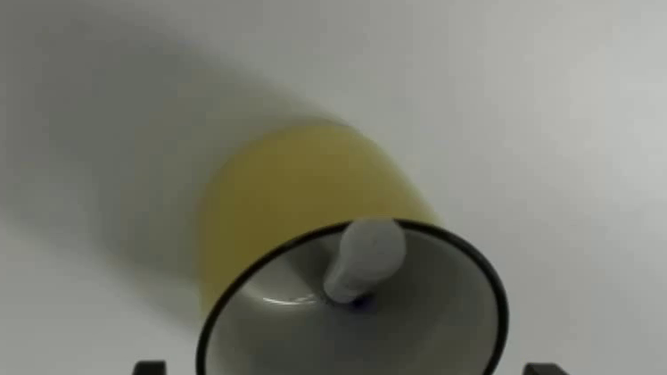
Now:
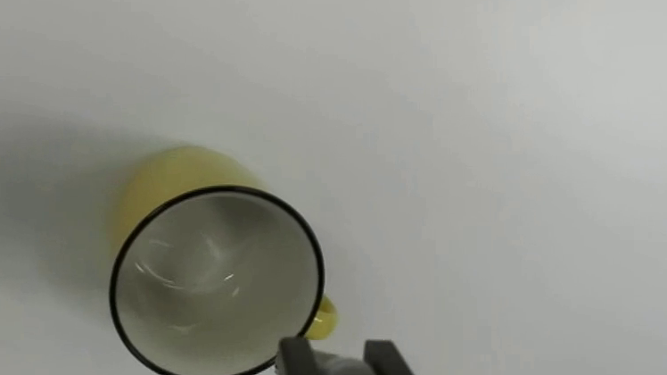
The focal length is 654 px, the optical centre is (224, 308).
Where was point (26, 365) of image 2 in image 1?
out of view
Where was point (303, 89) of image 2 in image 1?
[475, 159]
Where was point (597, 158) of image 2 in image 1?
out of view
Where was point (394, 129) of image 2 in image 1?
[559, 231]
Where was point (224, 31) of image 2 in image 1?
[408, 63]
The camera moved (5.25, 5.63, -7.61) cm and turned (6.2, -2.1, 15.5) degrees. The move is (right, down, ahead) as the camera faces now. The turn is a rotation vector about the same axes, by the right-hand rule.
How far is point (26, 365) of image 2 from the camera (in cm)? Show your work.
Same point in image 1: out of view, so can't triangulate
Depth by eye ~ 38.4 cm
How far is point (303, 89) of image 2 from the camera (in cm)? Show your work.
Same point in image 1: (475, 159)
Lens distortion: small
Corrected for the turn = (475, 159) rotated by (-6.2, 2.1, -15.5) degrees = (457, 166)
Disparity in x = 457 - 303 = 154 px
Pixels from centre = 457 - 224 = 233 px
Depth = (focal length * move right - pixels from centre * move ahead) / disparity = (654 * 5.25 - 233 * (-7.61)) / 154 = (3433.5 - (-1773.13)) / 154 = 5206.63 / 154 = 33.8 cm
